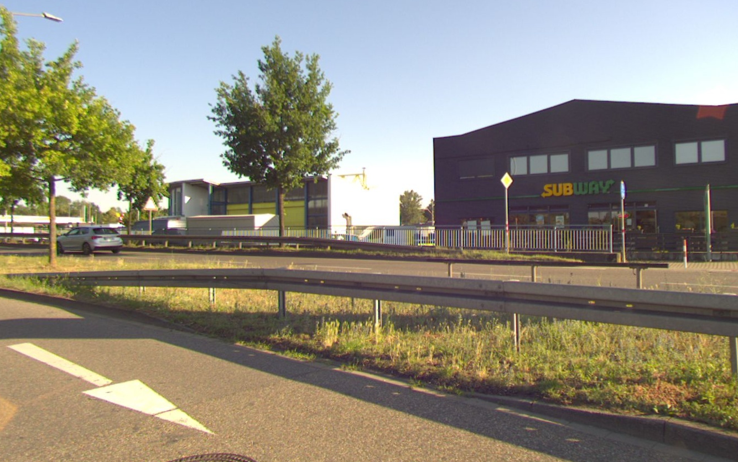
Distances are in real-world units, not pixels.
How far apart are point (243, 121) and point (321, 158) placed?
13.2ft

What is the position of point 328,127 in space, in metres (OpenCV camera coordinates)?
(-2.00, -5.03, 27.88)

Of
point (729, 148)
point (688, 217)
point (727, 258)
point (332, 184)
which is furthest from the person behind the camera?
point (332, 184)

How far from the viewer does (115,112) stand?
2025cm

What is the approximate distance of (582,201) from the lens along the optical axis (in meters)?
29.2

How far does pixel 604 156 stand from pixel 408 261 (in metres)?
14.2

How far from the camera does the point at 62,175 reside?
17.7 meters

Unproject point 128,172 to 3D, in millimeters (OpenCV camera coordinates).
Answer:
(-8555, -2059, 20598)

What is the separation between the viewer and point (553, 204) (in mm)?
30026

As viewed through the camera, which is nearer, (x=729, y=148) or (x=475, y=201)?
(x=729, y=148)

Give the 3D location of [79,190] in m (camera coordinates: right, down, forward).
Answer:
(-10.14, -1.40, 20.47)

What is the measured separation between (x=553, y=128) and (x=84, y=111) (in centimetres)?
2270

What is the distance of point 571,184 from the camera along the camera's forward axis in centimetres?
2947

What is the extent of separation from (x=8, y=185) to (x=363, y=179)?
31442 millimetres

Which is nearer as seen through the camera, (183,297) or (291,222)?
(183,297)

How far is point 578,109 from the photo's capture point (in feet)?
96.2

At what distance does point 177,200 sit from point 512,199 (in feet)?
110

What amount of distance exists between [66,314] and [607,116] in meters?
26.6

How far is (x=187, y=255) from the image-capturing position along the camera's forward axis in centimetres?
3000

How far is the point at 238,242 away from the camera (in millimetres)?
28426

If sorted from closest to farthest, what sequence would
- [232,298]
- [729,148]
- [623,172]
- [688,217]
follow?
[232,298] < [729,148] < [623,172] < [688,217]

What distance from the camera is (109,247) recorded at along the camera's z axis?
28.7 meters

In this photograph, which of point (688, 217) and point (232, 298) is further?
point (688, 217)
